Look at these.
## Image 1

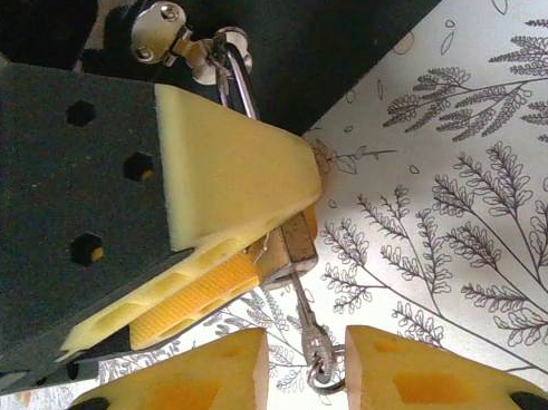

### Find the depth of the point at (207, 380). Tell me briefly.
About 2.9 inches.

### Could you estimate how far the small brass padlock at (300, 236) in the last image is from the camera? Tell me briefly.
Roughly 4.0 inches from the viewpoint.

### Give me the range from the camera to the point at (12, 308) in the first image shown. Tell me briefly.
Somewhere near 3.0 inches.

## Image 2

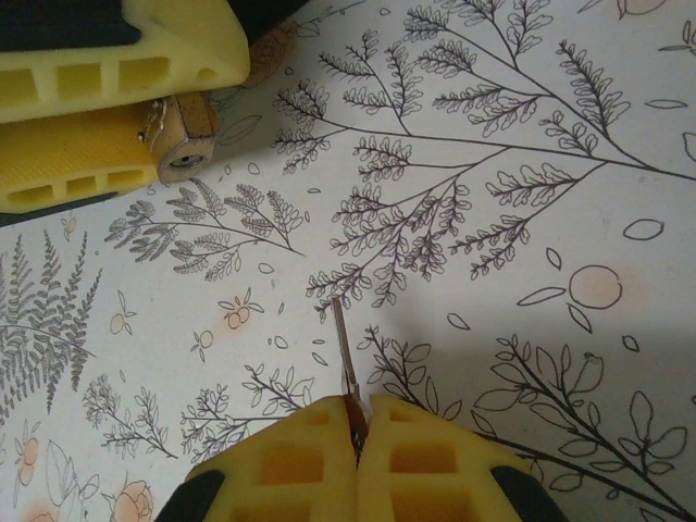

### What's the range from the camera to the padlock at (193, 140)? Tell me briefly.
About 4.5 inches from the camera.

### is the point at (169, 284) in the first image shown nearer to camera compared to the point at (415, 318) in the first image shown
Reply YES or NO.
YES

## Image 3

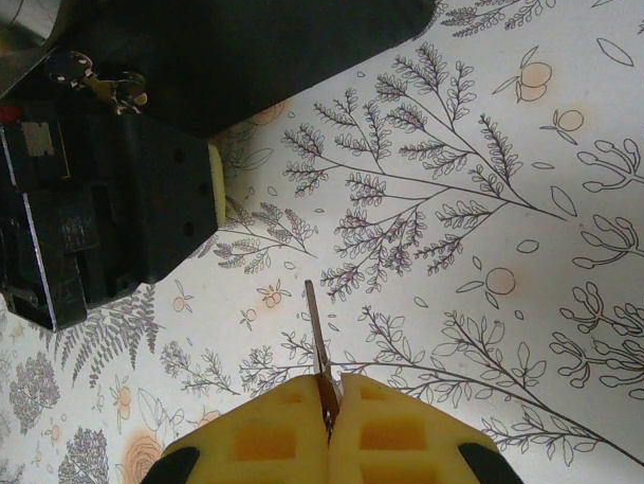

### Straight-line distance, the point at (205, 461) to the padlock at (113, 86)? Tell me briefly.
Approximately 5.6 inches.

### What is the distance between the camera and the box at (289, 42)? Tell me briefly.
The box at (289, 42) sits about 6.2 inches away.

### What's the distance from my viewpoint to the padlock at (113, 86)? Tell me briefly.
It's 6.0 inches away.

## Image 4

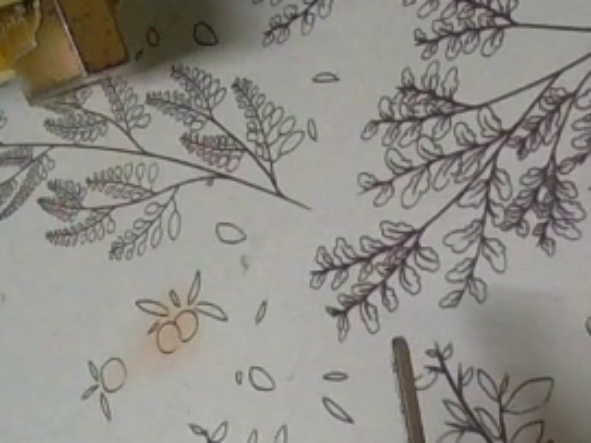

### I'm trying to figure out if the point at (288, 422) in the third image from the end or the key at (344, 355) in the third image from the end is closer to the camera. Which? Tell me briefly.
The point at (288, 422) in the third image from the end is the nearer one.

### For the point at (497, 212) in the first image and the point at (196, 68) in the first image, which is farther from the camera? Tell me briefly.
the point at (196, 68) in the first image

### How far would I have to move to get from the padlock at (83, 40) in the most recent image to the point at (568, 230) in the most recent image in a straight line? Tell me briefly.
roughly 3.0 inches

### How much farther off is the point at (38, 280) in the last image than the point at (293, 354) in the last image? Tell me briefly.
About 1.6 inches.

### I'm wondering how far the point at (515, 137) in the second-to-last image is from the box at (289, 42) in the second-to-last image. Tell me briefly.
Somewhere around 3.5 inches.

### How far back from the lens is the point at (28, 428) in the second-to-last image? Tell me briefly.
About 11.4 inches.

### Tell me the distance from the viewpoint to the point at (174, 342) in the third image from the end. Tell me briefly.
5.6 inches or so.

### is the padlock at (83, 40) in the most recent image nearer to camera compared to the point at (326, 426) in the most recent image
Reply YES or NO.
NO

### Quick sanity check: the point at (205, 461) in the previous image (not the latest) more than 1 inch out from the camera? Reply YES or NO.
YES

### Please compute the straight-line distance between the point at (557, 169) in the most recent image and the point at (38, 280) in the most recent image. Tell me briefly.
About 3.8 inches.

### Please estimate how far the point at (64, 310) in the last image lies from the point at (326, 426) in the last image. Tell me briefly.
approx 2.4 inches

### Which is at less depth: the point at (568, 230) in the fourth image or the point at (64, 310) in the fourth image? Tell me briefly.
the point at (568, 230) in the fourth image

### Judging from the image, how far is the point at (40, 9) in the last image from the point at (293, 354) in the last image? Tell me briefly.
It comes to 2.5 inches.

